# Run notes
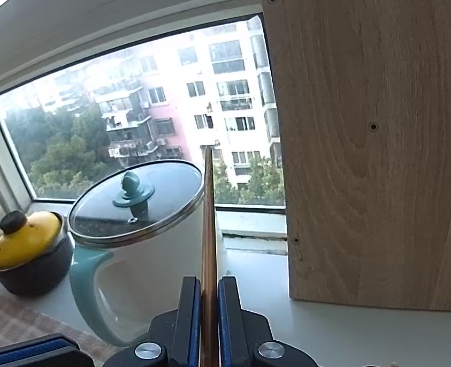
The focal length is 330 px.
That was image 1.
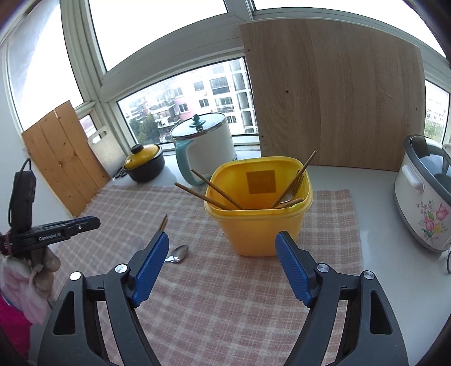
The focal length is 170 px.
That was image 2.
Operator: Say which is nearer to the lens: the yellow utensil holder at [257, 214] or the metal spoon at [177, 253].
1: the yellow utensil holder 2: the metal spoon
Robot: 1
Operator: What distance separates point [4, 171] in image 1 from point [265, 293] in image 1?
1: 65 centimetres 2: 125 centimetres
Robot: 1
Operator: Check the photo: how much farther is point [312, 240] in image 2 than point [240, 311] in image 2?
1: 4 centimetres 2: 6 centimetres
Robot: 2
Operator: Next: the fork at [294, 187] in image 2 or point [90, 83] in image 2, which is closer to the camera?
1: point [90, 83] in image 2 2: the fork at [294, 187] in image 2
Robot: 2
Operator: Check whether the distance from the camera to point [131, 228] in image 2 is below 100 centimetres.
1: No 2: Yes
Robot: 2
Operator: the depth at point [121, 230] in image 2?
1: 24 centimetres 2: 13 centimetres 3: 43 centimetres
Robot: 3
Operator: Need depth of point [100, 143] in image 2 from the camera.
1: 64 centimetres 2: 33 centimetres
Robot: 1
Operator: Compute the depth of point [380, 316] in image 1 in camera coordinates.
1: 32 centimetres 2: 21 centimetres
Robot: 1
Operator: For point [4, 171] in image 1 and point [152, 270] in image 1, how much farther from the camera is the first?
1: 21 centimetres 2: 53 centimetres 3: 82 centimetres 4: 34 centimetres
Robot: 4
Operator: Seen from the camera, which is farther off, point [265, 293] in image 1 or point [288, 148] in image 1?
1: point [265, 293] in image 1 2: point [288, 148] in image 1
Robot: 1
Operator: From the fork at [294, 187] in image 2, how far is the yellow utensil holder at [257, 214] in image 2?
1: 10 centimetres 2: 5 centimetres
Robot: 1
